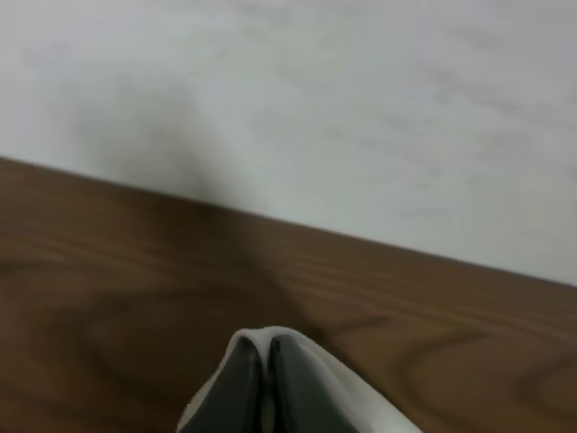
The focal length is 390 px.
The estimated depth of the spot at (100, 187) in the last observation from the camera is 255 millimeters.
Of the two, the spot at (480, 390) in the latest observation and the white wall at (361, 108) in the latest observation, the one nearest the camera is the white wall at (361, 108) in the latest observation.
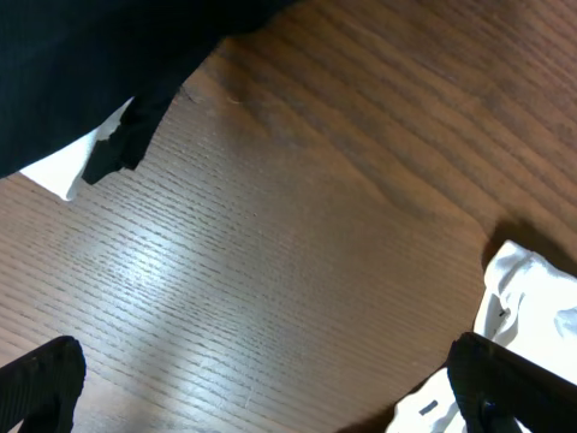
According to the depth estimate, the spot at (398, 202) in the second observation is 222 millimeters from the camera.
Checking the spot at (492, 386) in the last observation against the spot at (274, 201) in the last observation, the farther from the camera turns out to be the spot at (274, 201) in the last observation.
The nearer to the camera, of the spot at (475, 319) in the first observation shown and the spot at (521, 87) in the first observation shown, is the spot at (521, 87) in the first observation shown.
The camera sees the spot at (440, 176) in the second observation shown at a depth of 220 millimeters.
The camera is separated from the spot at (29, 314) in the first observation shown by 195 millimeters.
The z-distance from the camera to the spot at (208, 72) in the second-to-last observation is 197 millimeters.
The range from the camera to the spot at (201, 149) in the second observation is 204 millimeters.
